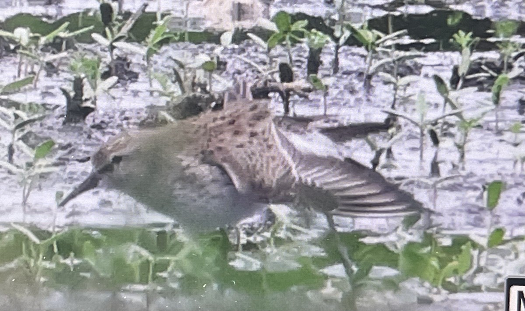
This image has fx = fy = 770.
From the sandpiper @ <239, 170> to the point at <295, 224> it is 4 cm.
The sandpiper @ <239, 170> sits 36 cm from the camera.
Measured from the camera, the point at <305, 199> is 36 cm away.
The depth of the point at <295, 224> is 36 cm.
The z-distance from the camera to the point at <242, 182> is 36 cm.
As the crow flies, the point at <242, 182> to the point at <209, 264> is 4 cm.
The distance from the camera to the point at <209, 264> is 36 cm.
